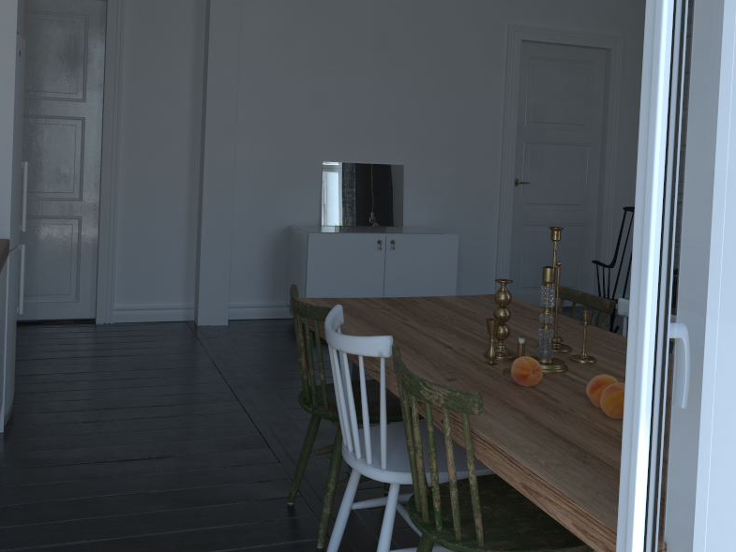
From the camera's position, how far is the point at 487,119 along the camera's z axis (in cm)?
691

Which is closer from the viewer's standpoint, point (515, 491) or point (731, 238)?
point (515, 491)

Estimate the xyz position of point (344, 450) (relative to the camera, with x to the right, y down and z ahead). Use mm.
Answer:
(-71, 522, 2584)

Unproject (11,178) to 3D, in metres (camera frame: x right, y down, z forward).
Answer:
(-1.59, -0.43, 3.65)

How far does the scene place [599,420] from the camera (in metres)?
2.09

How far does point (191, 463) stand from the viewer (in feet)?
11.8

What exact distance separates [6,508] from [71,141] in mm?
3394

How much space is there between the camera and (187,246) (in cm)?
621

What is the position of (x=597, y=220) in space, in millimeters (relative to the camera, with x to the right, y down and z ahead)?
(2082, -504, 7505)

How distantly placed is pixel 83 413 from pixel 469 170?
12.8ft

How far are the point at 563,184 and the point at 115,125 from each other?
386cm

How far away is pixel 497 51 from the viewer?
6.85 m

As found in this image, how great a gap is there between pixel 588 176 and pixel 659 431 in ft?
27.7

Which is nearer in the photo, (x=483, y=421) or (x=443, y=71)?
(x=483, y=421)

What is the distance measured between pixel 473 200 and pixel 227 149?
2182mm

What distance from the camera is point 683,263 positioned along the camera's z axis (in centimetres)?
1498

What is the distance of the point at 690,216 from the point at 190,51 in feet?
37.9

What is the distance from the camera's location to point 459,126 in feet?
22.4

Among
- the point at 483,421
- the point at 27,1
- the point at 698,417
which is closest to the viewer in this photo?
the point at 483,421

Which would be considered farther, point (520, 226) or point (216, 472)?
point (520, 226)

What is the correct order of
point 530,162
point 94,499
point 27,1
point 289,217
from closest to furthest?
point 94,499
point 27,1
point 289,217
point 530,162

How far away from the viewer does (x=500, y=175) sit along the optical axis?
704 cm

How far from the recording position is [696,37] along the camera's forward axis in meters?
14.7
